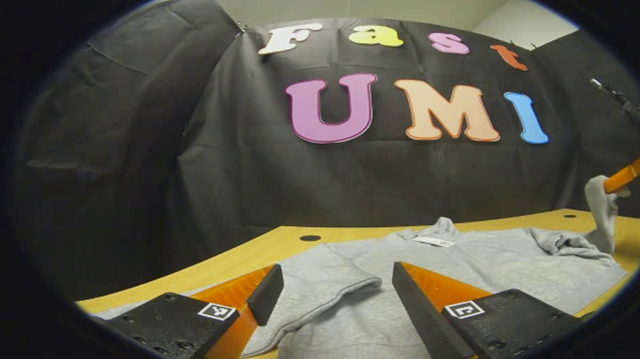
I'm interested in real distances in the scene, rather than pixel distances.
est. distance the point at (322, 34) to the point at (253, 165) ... 641 millimetres
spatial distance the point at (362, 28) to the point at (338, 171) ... 676 millimetres
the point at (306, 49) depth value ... 699 millimetres
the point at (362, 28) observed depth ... 680 millimetres
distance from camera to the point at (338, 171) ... 644 millimetres
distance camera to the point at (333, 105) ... 657 millimetres
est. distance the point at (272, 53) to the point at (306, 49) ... 135 millimetres
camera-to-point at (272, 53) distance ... 712 millimetres
